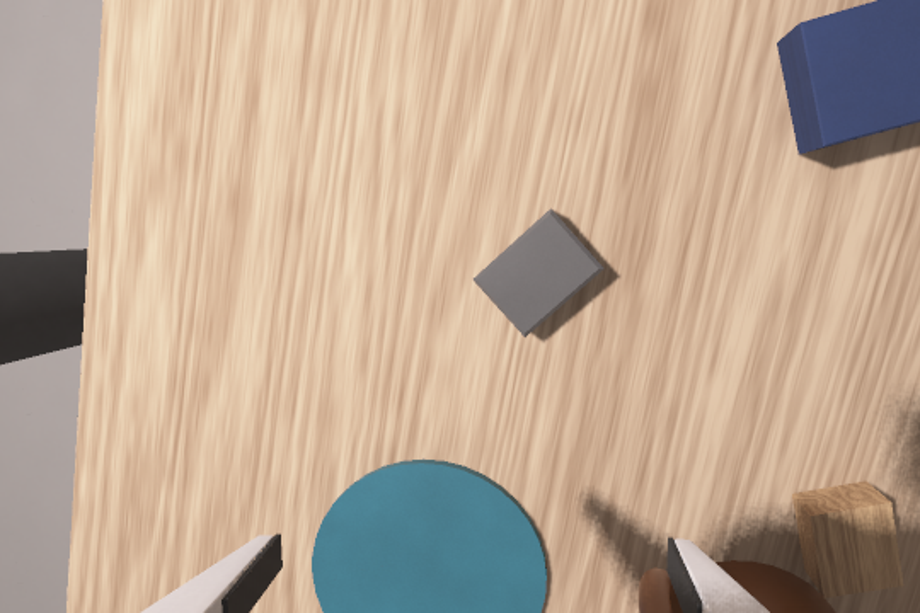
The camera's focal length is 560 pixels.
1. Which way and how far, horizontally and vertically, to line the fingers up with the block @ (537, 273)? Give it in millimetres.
13 to the right / 43 up
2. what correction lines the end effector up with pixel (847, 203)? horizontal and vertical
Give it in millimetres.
126 to the right / 68 up
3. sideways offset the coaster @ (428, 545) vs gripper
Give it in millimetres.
32 to the left
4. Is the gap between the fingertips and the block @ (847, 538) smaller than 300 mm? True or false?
True.
